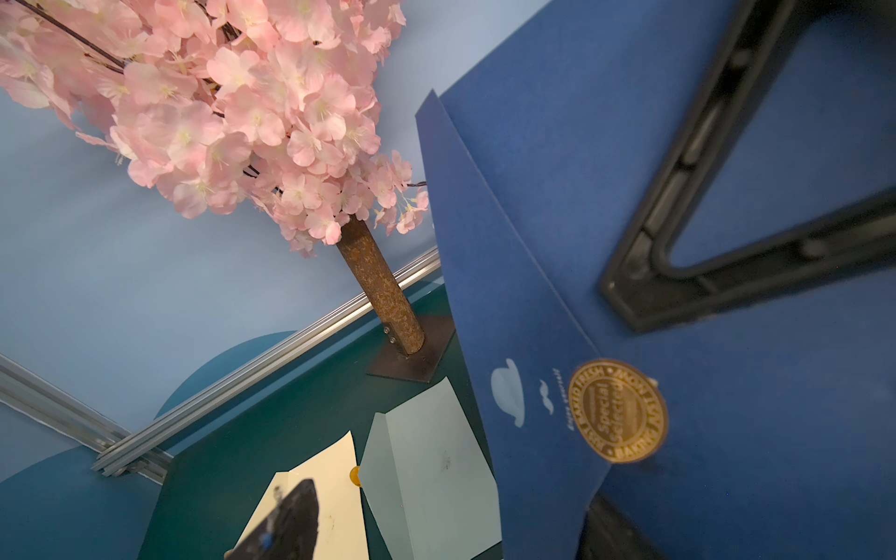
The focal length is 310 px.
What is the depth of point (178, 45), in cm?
23.2
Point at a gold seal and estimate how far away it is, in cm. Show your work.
Location: (618, 412)
Opposite edges: (576, 424), (661, 395)
Size in pixels = sqrt((661 - 576)^2 + (424 - 395)^2) = 90 px
Actual size ≈ 2.0 cm
Depth = focal length * actual size / size in pixels = 310 * 2.0 / 90 = 6.9 cm
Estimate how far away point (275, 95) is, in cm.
22.1
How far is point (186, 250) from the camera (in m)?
0.471
